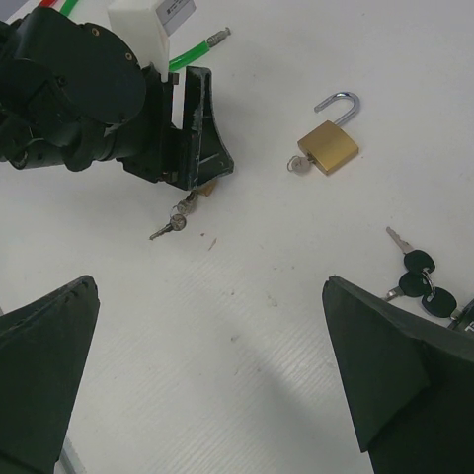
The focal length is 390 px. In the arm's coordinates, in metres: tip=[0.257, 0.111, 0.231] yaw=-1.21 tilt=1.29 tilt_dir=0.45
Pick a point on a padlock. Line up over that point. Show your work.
Padlock: at (328, 147)
Where the gripper would land: (284, 348)
Error right in the picture ≈ 0.058 m
Error up in the picture ≈ 0.189 m
Picture right, in the arm's axes = (cos(yaw), sin(yaw)) = (cos(-1.21), sin(-1.21)) = (0.353, -0.936)
Picture up, in the arm's axes = (-sin(yaw), cos(yaw)) = (0.936, 0.353)
Move = error right · picture right + error up · picture up = 0.058 · (0.353, -0.936) + 0.189 · (0.936, 0.353) = (0.197, 0.012) m
Goal = tip + move = (0.257, 0.111) + (0.197, 0.012) = (0.454, 0.123) m
Length of the move = √(0.197² + 0.012²) = 0.197 m
Lined up before the move (within 0.02 m)? 0.197 ≥ 0.02, so no
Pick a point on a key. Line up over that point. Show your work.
Key: at (418, 262)
Where the gripper would land: (284, 348)
Error right in the picture ≈ 0.119 m
Error up in the picture ≈ 0.066 m
Picture right, in the arm's axes = (cos(yaw), sin(yaw)) = (cos(-1.21), sin(-1.21)) = (0.353, -0.936)
Picture up, in the arm's axes = (-sin(yaw), cos(yaw)) = (0.936, 0.353)
Move = error right · picture right + error up · picture up = 0.119 · (0.353, -0.936) + 0.066 · (0.936, 0.353) = (0.104, -0.088) m
Goal = tip + move = (0.257, 0.111) + (0.104, -0.088) = (0.361, 0.023) m
Length of the move = √(0.104² + (-0.088)²) = 0.136 m
Lined up before the move (within 0.02 m)? 0.136 ≥ 0.02, so no
